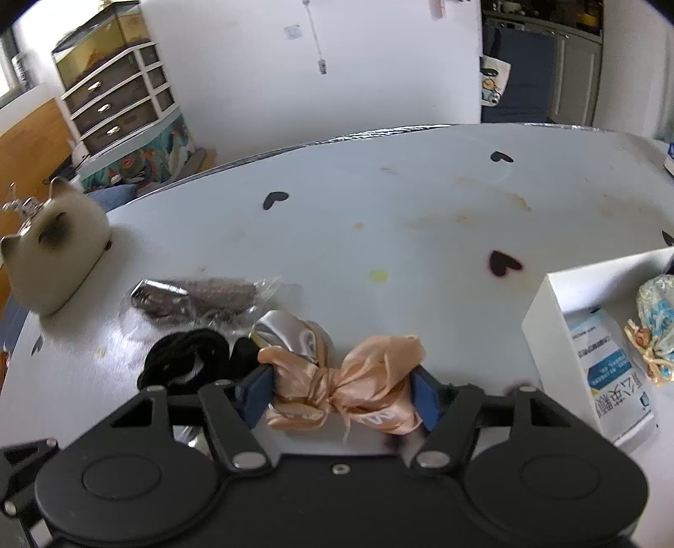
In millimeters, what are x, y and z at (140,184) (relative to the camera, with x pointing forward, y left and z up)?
(803, 651, 345)

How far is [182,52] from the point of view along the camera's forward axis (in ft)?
2.464

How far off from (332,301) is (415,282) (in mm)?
60

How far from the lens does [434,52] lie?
863 millimetres

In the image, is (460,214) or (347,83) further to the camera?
(347,83)

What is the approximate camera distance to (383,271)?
0.748ft

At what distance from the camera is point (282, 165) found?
0.356 meters

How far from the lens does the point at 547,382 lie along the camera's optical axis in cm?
14.8

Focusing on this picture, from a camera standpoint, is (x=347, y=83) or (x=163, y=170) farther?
(x=347, y=83)

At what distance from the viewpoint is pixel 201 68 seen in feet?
2.699

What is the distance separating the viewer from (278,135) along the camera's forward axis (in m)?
1.088

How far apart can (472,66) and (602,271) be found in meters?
1.201

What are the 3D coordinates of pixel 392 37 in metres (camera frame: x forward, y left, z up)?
(0.816, -0.168, 0.890)

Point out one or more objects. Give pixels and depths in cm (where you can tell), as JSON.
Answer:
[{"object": "printed packet", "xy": [607, 370], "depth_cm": 13.4}, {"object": "peach satin bow", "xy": [349, 388], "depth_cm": 12.8}, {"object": "cat figurine", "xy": [55, 248]}, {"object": "blue pouch", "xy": [656, 315]}, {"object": "white box", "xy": [544, 321], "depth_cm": 14.6}]

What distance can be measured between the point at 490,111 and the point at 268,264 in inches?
52.23

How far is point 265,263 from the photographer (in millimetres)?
253

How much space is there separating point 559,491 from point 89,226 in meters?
0.459

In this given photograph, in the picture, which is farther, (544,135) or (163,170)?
(163,170)
